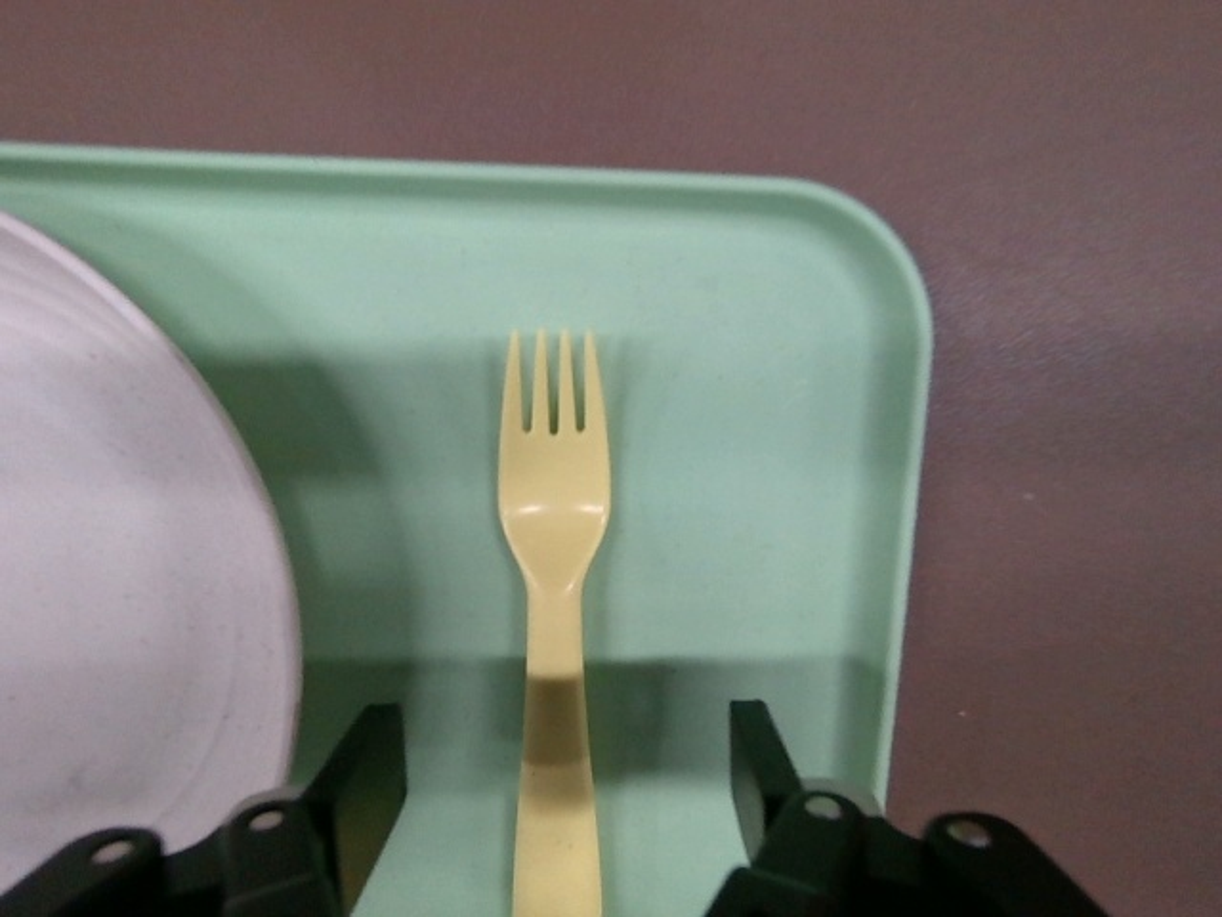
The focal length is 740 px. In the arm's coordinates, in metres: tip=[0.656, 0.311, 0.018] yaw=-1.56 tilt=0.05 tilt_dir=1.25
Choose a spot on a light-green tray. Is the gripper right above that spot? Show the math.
Light-green tray: pixel (764, 342)
Going straight down, the gripper lands at: (567, 730)
Gap right in the image ~ 0.045 m
Gap up in the image ~ 0.085 m
Image right, in the arm's axes = (cos(yaw), sin(yaw)) = (cos(-1.56), sin(-1.56)) = (0.011, -1.000)
Image up, in the arm's axes = (-sin(yaw), cos(yaw)) = (1.000, 0.011)
Move = gap right * image right + gap up * image up = 0.045 * (0.011, -1.000) + 0.085 * (1.000, 0.011) = (0.085, -0.044) m
New position = tip + move = (0.656, 0.311) + (0.085, -0.044) = (0.741, 0.267) m
Length of the move = sqrt(0.085**2 + (-0.044)**2) = 0.096 m
Lined up (within 0.02 m)? 0.096 >= 0.02, so no
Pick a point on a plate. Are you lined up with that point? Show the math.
Plate: pixel (115, 572)
Going straight down, the gripper lands at: (567, 730)
Gap right in the image ~ -0.108 m
Gap up in the image ~ 0.033 m
Image right, in the arm's axes = (cos(yaw), sin(yaw)) = (cos(-1.56), sin(-1.56)) = (0.011, -1.000)
Image up, in the arm's axes = (-sin(yaw), cos(yaw)) = (1.000, 0.011)
Move = gap right * image right + gap up * image up = -0.108 * (0.011, -1.000) + 0.033 * (1.000, 0.011) = (0.032, 0.108) m
New position = tip + move = (0.656, 0.311) + (0.032, 0.108) = (0.688, 0.419) m
Length of the move = sqrt(0.032**2 + 0.108**2) = 0.113 m
Lined up (within 0.02 m)? 0.113 >= 0.02, so no
